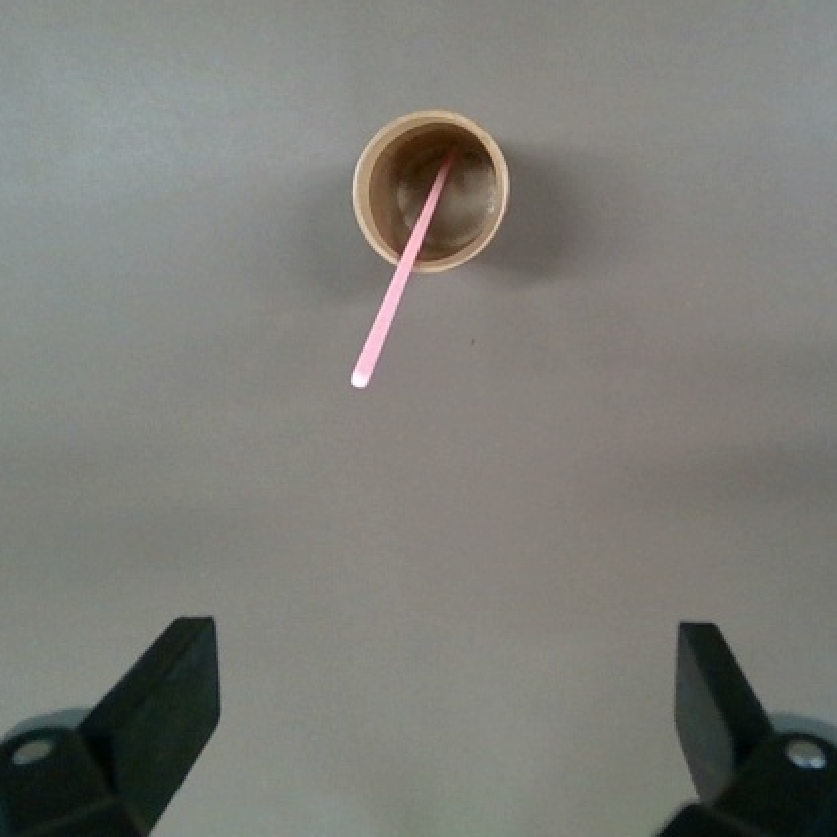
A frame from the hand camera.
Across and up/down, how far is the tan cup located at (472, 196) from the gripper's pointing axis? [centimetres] Left 0.8 centimetres, up 12.3 centimetres.
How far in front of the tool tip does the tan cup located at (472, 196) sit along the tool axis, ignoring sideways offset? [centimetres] 37.1 centimetres.
